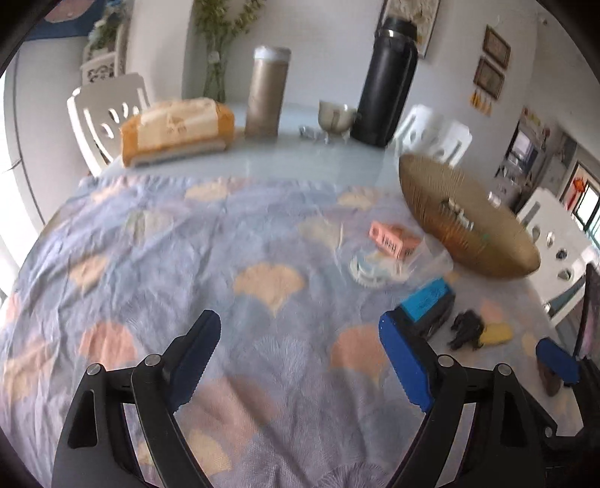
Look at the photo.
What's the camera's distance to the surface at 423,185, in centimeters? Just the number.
33.5
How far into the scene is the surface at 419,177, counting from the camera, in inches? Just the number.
13.0
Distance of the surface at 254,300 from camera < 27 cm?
yep
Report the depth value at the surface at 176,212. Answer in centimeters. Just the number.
22.2
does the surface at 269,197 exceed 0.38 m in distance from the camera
nope
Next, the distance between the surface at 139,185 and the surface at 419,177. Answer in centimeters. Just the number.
42.3
